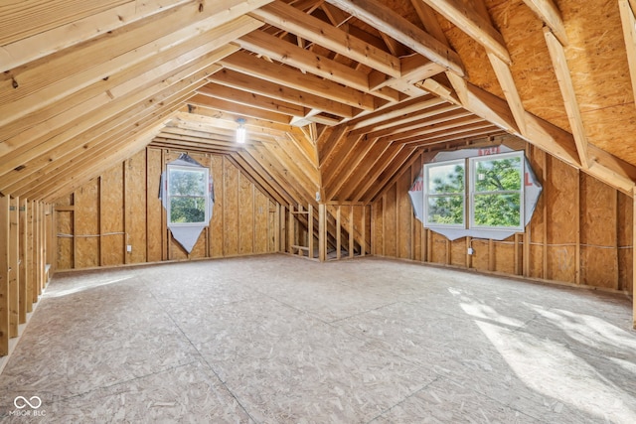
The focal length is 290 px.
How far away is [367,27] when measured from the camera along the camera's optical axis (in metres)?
2.74

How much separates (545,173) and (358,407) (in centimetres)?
481

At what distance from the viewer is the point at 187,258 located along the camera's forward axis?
6.50 meters

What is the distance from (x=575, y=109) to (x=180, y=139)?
5558 millimetres

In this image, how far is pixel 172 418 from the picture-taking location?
153 centimetres

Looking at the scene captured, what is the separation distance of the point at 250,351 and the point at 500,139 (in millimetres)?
5184

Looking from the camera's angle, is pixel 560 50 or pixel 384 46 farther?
pixel 384 46

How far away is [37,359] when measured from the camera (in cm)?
214

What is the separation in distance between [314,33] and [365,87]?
1.16m

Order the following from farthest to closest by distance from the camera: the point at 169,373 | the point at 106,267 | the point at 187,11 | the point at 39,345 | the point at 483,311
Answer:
1. the point at 106,267
2. the point at 483,311
3. the point at 39,345
4. the point at 169,373
5. the point at 187,11

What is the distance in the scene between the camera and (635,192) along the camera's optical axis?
2.72 meters

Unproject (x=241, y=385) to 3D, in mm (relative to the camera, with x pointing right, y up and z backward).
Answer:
(-480, -1098, -1819)

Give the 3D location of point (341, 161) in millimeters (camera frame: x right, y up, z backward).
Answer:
(422, 916, -5203)

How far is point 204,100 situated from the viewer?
11.4 feet

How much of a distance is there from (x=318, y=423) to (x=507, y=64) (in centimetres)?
290

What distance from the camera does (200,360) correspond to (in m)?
2.12

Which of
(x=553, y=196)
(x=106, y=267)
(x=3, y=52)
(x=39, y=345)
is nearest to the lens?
(x=3, y=52)

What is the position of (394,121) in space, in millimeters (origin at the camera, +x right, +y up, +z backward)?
(1116, 1327, -4227)

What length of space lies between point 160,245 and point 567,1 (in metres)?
6.95

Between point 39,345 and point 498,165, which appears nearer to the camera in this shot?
point 39,345

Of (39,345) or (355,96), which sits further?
(355,96)

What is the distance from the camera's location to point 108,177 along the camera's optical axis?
565 cm

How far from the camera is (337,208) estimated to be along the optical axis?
6.41m
